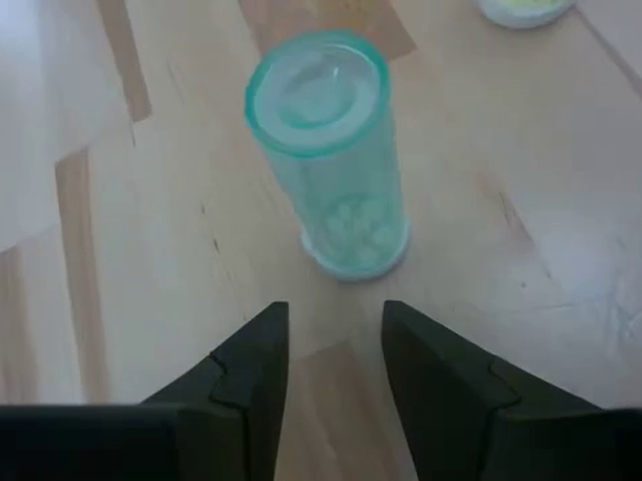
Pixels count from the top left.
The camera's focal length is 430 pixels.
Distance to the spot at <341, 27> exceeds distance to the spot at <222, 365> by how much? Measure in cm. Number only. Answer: 7.5
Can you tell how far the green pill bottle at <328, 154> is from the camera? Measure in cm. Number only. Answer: 6.2
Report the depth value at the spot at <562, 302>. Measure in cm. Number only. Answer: 10.6
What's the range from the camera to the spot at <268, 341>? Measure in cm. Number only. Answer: 8.0
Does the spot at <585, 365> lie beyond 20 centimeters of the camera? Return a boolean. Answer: false
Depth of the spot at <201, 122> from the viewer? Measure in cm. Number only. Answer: 14.7
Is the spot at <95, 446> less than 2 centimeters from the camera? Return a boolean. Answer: false
